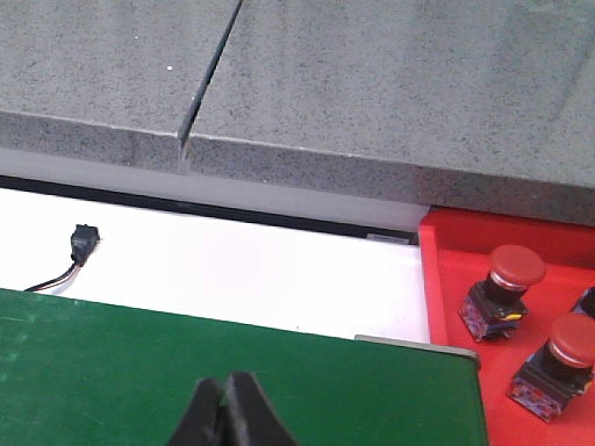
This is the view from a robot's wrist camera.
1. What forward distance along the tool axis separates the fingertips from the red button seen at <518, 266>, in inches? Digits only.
11.2
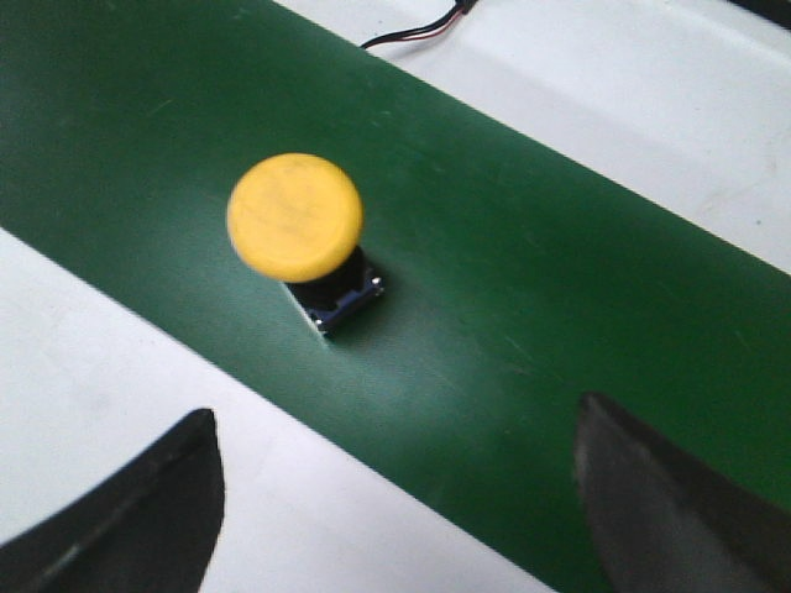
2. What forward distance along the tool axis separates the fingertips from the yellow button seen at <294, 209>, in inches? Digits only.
2.0
